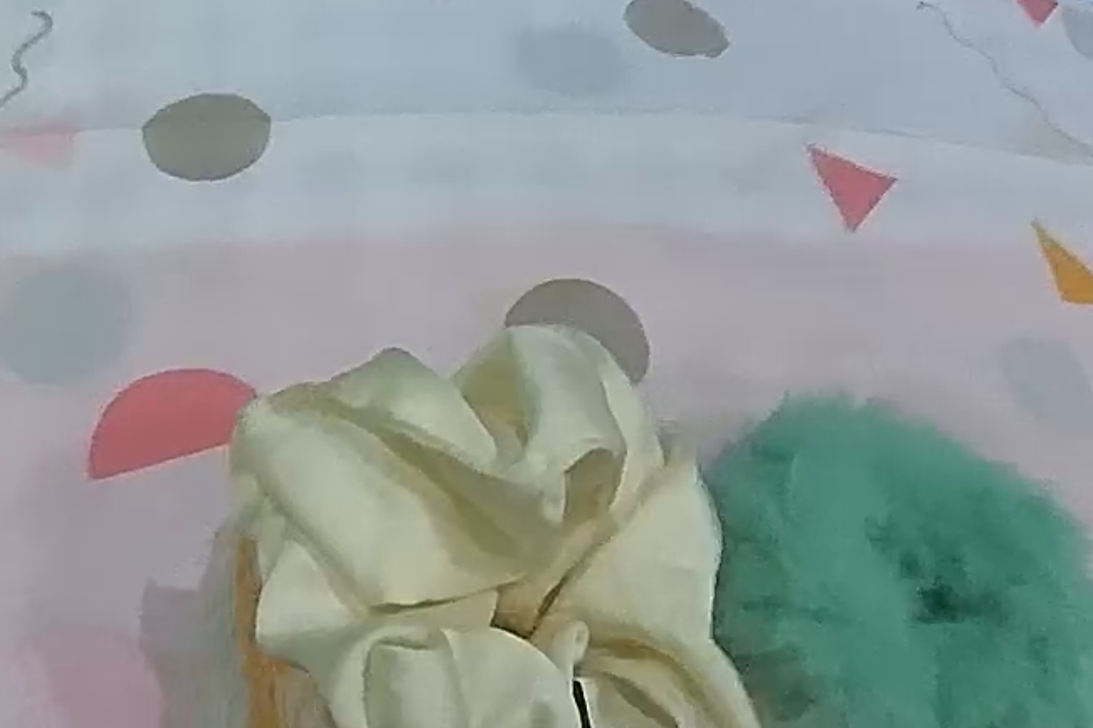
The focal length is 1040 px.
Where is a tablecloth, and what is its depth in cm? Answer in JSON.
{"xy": [142, 113], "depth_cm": 24.0}
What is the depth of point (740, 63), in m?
0.278
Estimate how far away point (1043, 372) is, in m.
0.234
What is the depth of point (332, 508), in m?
0.120
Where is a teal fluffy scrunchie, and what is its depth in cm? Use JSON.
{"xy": [925, 609], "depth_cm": 16.4}
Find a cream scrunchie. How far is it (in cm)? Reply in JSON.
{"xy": [496, 569], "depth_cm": 11.2}
